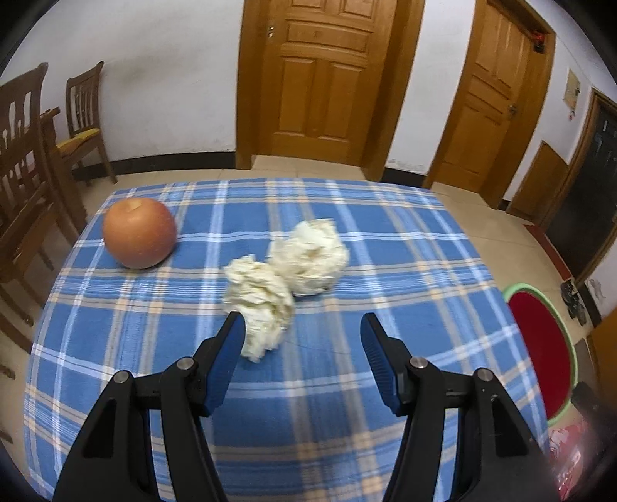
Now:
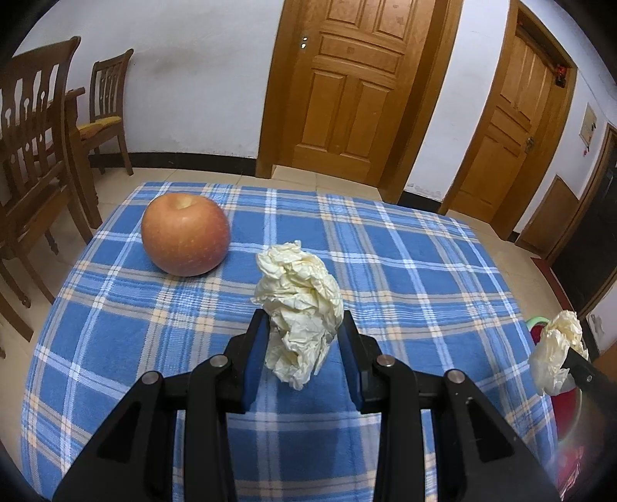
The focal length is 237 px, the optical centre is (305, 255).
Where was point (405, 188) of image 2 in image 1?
[387, 164]
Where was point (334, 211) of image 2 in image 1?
[280, 193]
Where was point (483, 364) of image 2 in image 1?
[441, 336]
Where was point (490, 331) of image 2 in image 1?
[452, 300]
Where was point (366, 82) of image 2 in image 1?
[337, 63]
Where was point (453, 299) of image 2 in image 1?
[405, 268]
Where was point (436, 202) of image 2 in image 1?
[420, 176]
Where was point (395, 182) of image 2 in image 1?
[376, 159]
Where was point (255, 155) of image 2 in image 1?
[234, 148]
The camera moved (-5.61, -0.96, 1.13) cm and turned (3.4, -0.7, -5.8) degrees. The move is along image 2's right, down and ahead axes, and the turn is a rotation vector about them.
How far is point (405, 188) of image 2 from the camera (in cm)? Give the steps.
Match in image 1: (387, 164)
Lens distortion: too large to triangulate
Depth ~ 148.0 cm
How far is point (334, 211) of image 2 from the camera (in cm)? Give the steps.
Match in image 1: (280, 193)
Lens distortion: small
With the camera's turn undone = (280, 193) rotated by (-3.4, 0.7, 5.8) degrees = (289, 206)
Parallax in x = 289 - 334 = -45 px
Pixels from centre = 289 - 305 = -16 px
Depth = (focal length * move right - pixels from centre * move ahead) / parallax = (237 * (-5.61) - (-16) * 1.13) / (-45) = (-1329.57 - (-18.08)) / (-45) = -1311.49 / (-45) = 29.1 cm
